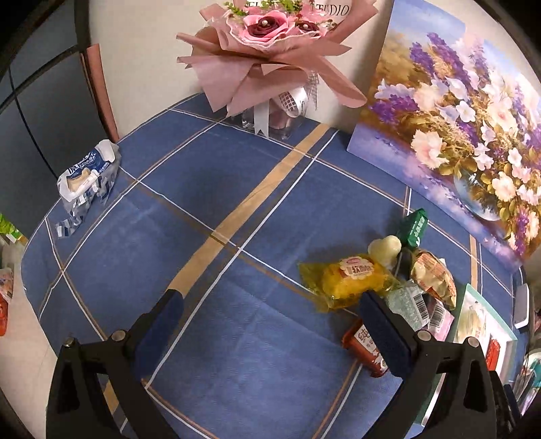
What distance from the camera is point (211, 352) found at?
7.46 inches

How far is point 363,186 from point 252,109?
250 mm

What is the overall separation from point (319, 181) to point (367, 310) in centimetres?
26.9

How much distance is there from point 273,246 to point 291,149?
0.689 ft

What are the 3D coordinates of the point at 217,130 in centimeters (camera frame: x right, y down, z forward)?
(-11.1, -21.3, 39.4)

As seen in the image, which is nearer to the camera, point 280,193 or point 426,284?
point 426,284

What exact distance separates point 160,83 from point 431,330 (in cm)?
96.6

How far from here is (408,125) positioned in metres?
0.280

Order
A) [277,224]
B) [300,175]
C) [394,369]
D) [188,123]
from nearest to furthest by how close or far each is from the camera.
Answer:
[394,369]
[277,224]
[300,175]
[188,123]

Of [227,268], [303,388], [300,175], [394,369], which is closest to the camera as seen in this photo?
[394,369]

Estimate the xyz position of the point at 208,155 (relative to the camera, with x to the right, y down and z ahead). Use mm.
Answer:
(-112, -138, 348)

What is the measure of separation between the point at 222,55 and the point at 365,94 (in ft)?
0.966

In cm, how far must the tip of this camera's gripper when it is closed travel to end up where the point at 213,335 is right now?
12.1

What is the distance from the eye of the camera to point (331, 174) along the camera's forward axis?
344mm

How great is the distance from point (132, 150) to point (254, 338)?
0.434 metres

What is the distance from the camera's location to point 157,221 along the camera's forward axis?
0.881ft

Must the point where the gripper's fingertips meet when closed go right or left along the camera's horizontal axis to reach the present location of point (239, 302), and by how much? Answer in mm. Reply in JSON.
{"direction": "left", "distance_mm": 33}

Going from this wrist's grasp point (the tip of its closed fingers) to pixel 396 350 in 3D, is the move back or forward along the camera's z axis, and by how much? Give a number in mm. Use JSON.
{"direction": "back", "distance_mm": 67}

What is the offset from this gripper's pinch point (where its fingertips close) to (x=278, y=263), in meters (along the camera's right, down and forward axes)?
(0.010, 0.004, 0.121)

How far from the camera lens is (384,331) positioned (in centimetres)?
7.6

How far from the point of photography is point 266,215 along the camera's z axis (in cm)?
28.6

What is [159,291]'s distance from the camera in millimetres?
218

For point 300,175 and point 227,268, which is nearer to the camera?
point 227,268

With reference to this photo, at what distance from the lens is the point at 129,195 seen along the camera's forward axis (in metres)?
0.290

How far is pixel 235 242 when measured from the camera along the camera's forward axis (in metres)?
0.261

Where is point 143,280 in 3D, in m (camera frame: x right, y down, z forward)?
(-0.159, 0.063, 0.223)

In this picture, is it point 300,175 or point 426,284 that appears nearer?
point 426,284
